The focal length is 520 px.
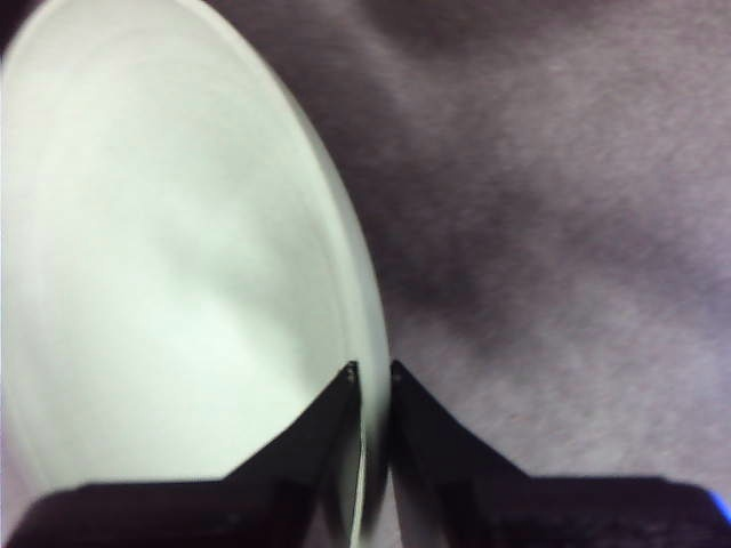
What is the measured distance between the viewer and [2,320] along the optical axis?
215 mm

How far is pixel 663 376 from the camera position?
0.152 m

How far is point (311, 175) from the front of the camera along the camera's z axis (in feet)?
0.551

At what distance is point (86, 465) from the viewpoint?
207mm

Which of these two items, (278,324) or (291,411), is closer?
(291,411)

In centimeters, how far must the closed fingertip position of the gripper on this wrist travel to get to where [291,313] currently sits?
5.4

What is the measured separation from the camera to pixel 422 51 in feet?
0.540

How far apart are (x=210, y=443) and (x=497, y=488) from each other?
143 mm

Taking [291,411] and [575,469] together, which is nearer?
[291,411]

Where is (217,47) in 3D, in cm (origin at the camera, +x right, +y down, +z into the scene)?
(-5.2, -7.5, 17.3)

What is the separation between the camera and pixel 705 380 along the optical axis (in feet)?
0.488

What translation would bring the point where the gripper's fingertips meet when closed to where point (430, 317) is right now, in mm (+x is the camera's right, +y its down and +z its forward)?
(19, -13, 39)

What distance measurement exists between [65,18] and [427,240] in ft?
0.511

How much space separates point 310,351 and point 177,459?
0.229 ft

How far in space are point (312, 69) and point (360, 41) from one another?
1.9 cm

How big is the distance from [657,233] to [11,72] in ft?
0.781

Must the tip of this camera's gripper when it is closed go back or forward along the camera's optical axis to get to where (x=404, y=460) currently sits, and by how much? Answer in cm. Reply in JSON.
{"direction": "back", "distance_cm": 3.0}

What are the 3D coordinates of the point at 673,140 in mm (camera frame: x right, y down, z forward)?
(83, -37, 145)

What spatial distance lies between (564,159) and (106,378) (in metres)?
0.188

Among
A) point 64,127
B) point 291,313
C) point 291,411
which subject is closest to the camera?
point 291,411

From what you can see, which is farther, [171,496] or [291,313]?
[291,313]

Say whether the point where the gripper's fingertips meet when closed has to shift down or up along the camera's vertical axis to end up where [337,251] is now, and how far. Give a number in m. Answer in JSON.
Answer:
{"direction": "up", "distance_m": 0.034}

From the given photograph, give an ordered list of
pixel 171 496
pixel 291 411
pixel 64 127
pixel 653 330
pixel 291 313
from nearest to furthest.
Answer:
pixel 171 496 < pixel 291 411 < pixel 653 330 < pixel 291 313 < pixel 64 127

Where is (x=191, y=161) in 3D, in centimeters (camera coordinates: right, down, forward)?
(-6.5, -4.0, 18.5)

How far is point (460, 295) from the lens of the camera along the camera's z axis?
167mm

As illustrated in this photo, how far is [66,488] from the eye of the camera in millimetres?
206

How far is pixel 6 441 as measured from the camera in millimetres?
219
